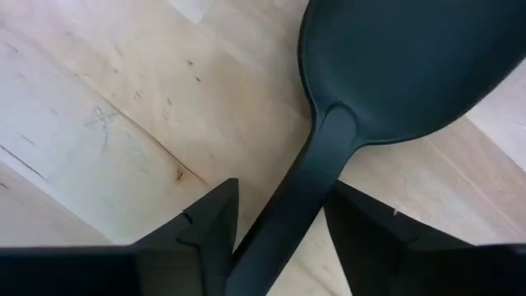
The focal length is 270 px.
left/right + up/down from the gripper's centerline to the black spoon
A: left by 2 in / down by 2 in B: right by 2 in / up by 2 in C: left by 2 in / up by 2 in D: right by 2 in / down by 2 in
B
What distance is the black spoon from the camera at?
A: 7 in B: 22 in C: 12 in D: 4 in
D
